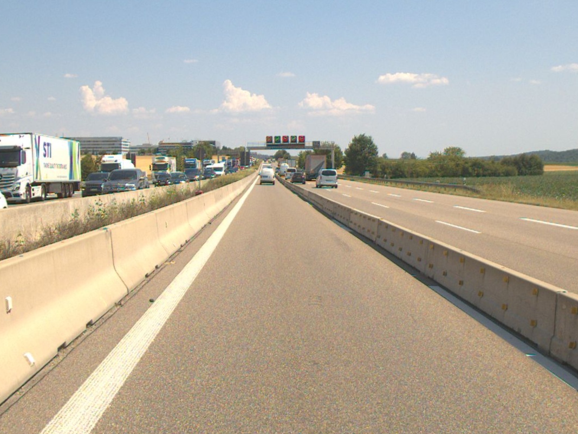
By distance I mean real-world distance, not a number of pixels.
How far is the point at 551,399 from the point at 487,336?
90.4 inches

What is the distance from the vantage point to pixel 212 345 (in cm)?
789

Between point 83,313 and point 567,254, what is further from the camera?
point 567,254

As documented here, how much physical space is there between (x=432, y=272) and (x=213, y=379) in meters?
7.23

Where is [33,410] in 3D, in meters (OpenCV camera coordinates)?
(-1.66, 1.19, 5.74)

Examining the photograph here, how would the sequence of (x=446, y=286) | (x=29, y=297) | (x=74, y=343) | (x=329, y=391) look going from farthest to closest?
(x=446, y=286) > (x=74, y=343) > (x=29, y=297) > (x=329, y=391)

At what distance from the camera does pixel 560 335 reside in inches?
303

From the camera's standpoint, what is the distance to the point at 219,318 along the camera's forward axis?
30.7ft

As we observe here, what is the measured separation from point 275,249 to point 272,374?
10.8 metres

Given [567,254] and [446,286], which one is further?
[567,254]

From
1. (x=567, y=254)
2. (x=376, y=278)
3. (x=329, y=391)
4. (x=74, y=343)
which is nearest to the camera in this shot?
(x=329, y=391)

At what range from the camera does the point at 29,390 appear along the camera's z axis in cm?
617

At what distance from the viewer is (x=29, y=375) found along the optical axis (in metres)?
6.34

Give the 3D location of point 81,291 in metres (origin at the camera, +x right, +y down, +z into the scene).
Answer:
(-2.10, 0.71, 8.90)

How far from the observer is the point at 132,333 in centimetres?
841

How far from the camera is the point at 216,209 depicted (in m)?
31.8

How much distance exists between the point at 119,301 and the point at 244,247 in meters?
8.17

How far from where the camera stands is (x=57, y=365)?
700 cm

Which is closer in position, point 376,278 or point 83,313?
point 83,313

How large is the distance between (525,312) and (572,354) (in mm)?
1453

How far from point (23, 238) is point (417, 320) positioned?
1021 cm

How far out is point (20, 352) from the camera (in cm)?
647

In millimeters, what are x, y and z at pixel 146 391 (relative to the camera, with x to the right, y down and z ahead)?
(-1027, 1198, 6375)
